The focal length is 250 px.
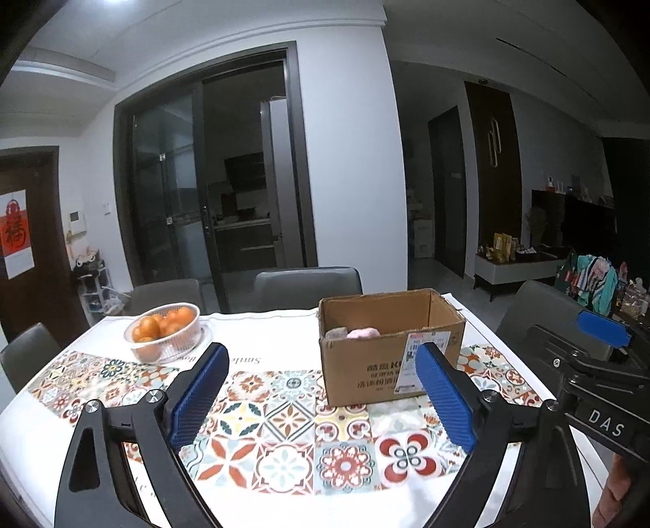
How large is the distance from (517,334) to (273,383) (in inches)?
24.05

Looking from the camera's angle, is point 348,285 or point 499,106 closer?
point 348,285

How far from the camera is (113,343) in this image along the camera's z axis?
1.986 feet

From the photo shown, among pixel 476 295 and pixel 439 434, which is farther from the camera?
pixel 476 295

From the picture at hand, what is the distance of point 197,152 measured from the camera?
141.2cm

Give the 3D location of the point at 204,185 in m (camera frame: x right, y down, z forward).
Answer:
(-0.803, -0.620, 1.492)

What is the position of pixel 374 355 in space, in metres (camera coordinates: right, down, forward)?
(0.077, 0.118, 0.352)

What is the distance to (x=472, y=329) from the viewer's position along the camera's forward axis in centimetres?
55.6

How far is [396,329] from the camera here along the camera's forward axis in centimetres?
49.8

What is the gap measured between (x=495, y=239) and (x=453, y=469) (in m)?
2.480

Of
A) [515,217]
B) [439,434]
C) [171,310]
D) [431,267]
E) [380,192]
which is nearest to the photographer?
[439,434]

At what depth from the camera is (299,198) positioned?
1497mm

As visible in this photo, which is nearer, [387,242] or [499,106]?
[387,242]

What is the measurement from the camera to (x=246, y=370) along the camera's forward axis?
1.682 feet

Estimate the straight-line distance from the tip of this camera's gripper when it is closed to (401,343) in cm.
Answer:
25.4

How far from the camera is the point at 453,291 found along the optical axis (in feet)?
7.921

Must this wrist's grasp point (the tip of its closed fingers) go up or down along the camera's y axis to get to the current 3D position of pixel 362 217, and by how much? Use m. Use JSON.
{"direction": "up", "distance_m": 0.395}

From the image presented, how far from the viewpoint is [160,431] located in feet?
0.184

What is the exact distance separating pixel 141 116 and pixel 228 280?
2.346 m

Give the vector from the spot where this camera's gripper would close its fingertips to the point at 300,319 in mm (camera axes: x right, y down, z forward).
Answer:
(-63, 91, 595)

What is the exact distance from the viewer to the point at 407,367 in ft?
1.189

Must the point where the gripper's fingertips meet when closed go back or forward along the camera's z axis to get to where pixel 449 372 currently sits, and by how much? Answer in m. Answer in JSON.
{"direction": "back", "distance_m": 0.040}

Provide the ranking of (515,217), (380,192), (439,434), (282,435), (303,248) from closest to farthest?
(439,434)
(282,435)
(380,192)
(303,248)
(515,217)

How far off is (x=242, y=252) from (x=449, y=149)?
3166mm

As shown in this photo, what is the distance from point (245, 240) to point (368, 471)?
3.480 metres

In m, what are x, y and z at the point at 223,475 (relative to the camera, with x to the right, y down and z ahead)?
(-0.146, 0.295, 0.259)

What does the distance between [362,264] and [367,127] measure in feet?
2.854
